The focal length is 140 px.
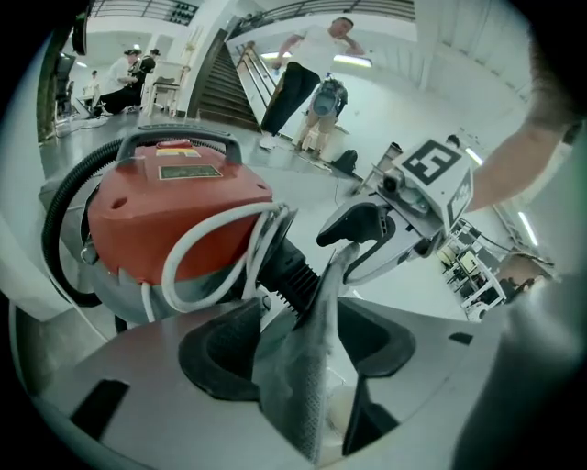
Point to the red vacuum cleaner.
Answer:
[175,216]

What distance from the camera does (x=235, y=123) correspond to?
1.832m

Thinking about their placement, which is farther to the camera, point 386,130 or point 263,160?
point 386,130

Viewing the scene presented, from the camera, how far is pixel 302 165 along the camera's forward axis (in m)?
1.128

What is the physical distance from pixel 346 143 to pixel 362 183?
0.950 metres

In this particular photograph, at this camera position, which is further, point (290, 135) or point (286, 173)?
point (290, 135)

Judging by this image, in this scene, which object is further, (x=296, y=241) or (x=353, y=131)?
(x=353, y=131)

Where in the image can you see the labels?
(190, 172)

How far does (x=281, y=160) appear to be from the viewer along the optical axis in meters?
0.974

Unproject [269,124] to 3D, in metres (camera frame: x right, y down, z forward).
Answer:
(-0.474, -1.967, 2.089)

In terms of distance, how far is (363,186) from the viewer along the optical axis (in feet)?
8.486

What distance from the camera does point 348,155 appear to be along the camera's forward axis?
244.9 cm

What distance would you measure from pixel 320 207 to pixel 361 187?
5.747ft

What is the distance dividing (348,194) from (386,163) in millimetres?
980

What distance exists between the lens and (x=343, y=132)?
226.5 cm

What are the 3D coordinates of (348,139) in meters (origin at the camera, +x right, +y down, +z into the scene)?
(1.132, -2.009, 2.497)

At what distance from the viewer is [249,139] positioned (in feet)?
4.117

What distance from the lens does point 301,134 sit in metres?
2.511

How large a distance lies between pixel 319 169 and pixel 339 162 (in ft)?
5.037
